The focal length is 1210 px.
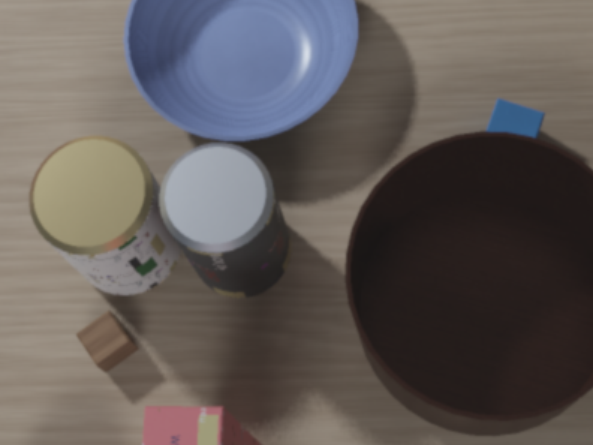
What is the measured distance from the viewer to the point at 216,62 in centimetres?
84.2

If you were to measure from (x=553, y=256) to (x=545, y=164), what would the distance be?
78 millimetres

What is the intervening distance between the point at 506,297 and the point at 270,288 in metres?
0.15

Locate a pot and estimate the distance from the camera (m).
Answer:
(539, 292), 0.776 m

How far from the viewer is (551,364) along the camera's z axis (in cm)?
76.3

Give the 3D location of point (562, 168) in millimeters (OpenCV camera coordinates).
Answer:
(160, -32, 724)

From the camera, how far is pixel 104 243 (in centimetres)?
69.9

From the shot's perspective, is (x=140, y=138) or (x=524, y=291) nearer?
(x=524, y=291)

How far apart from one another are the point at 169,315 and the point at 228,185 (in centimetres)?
14.2

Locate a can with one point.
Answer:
(226, 219)

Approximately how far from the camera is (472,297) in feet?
2.56

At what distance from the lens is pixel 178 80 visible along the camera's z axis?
0.83 meters

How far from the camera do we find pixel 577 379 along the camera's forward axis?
2.489 feet

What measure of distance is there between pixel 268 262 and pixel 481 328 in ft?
0.47

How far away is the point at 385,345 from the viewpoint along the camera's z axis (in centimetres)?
77.5

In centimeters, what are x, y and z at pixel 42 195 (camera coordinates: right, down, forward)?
(-14.9, -1.6, 71.0)

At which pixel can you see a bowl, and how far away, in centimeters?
(240,33), 84.6 centimeters

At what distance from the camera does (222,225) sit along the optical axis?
26.90 inches
